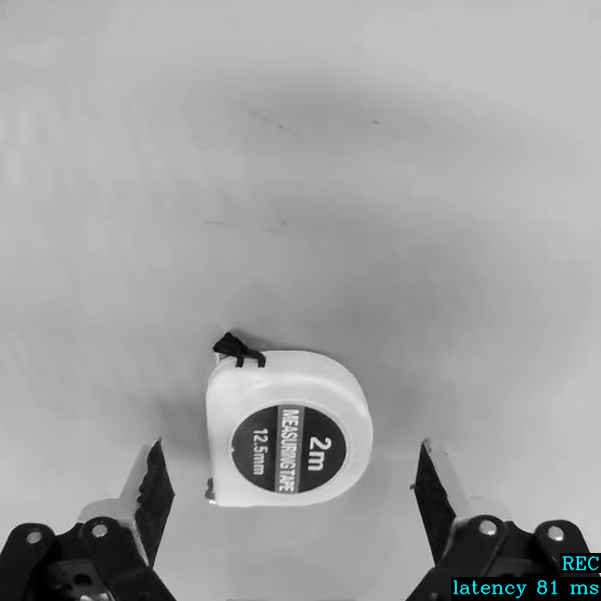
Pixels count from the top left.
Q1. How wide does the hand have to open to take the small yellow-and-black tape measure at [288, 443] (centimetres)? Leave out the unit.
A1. 5.4

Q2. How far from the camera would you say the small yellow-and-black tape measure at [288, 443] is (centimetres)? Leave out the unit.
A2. 14.8

